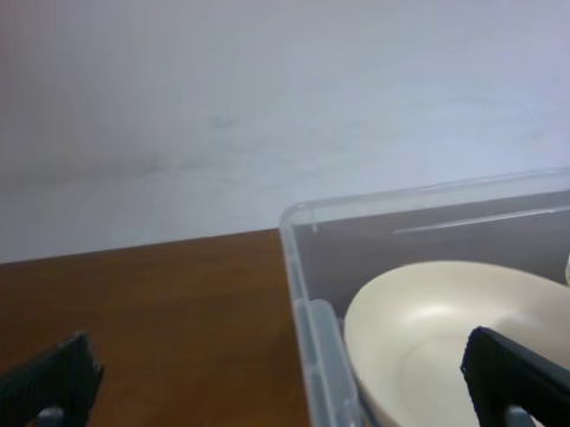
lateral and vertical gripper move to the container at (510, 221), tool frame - 21.4 cm right / 9.4 cm down
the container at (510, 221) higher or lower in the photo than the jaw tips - higher
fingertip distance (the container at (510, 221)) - 34.6 cm
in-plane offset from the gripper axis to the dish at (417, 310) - 11.4 cm right / 14.8 cm down
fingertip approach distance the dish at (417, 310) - 19.1 cm
